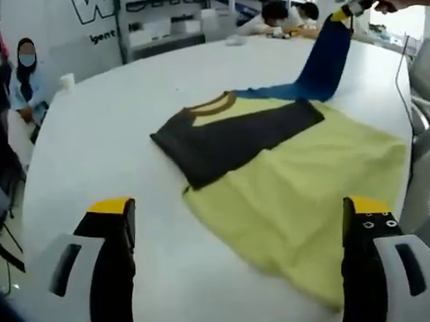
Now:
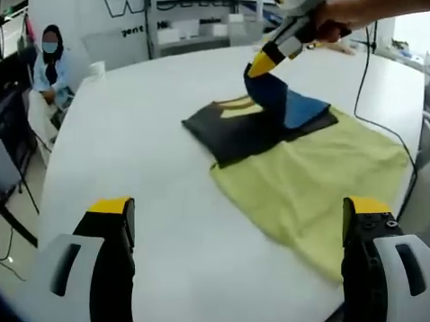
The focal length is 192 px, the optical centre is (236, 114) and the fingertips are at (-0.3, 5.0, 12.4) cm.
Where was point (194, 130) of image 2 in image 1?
[164, 146]
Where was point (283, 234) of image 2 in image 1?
[272, 262]
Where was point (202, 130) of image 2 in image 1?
[173, 145]
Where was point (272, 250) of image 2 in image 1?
[260, 280]
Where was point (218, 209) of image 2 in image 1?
[196, 238]
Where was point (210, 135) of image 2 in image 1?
[181, 150]
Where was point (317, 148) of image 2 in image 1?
[303, 154]
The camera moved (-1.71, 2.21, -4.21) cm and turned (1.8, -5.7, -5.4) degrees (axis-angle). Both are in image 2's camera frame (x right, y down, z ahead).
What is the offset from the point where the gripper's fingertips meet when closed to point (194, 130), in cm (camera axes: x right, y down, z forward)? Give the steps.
Match in image 1: (164, 146)
Lens distortion: small
Corrected for the turn = (164, 146) rotated by (-1.8, 5.7, 5.4) degrees = (182, 145)
Shift in y = 145 - 130 = 15 px
Pixels from centre = 145 - 114 = 31 px
Depth = (focal length · move down - pixels from centre · move ahead) / shift = (192 · 2.21 - 31 · (-4.21)) / 15 = (424.32 - (-130.51)) / 15 = 554.83 / 15 = 37.0 cm
Right of the camera = (x - centre x) · depth / focal length = (194 - 236) · 37.0 / 192 = -8.1 cm
Down from the camera = (y - centre y) · depth / focal length = (130 - 114) · 37.0 / 192 = 3.1 cm
Offset = (right, down, depth) - fingertips = (-8.1, 3.1, 37.0) - (-0.3, 5.0, 12.4) = (-7.8, -1.9, 24.6) cm
If I closed now, would that point be between the fingertips? no
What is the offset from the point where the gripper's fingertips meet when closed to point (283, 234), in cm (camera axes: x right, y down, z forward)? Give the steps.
Match in image 1: (272, 262)
Lens distortion: too large to triangulate
Depth by eye ≈ 18.3 cm
Right of the camera ≈ 5.4 cm
Down from the camera ≈ 13.6 cm
Offset = (right, down, depth) - fingertips = (5.4, 13.6, 18.3) - (-0.3, 5.0, 12.4) = (5.7, 8.6, 5.9) cm
If I closed now, would that point be between the fingertips? no
